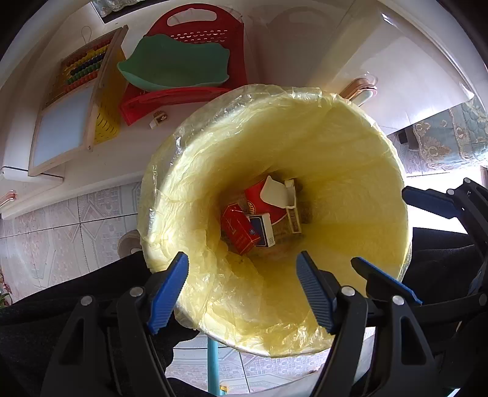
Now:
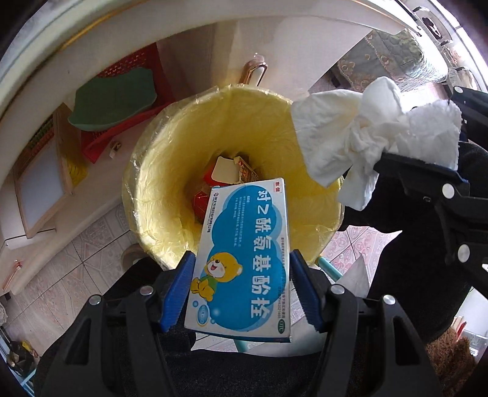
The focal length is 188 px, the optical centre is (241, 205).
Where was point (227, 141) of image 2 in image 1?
[289, 161]
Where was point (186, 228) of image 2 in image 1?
[210, 248]
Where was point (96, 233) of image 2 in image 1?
[104, 200]
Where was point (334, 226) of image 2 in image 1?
hidden
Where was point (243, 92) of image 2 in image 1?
[345, 110]
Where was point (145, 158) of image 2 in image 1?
[196, 141]
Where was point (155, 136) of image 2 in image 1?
[222, 115]
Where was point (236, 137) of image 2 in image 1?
[301, 160]
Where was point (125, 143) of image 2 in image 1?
[172, 117]
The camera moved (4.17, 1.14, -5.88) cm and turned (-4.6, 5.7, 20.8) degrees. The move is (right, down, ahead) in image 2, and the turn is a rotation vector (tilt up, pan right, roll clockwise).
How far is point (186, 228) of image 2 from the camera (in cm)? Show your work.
Match in image 1: (210, 248)
Lens distortion: small
Without the rotation = (210, 248) rotated by (4.6, -5.7, -20.8) degrees = (206, 245)
Parallax in x = 206 − 186 = 20 px
Pixels from centre = 206 − 241 = -35 px
Depth = (focal length × move right − pixels from centre × move ahead) / parallax = (188 × 4.17 − (-35) × (-5.88)) / 20 = (783.96 − 205.8) / 20 = 578.16 / 20 = 28.9 cm
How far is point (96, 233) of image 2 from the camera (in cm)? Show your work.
Match in image 1: (104, 200)
Lens distortion: too large to triangulate
Estimated depth ≈ 42.1 cm
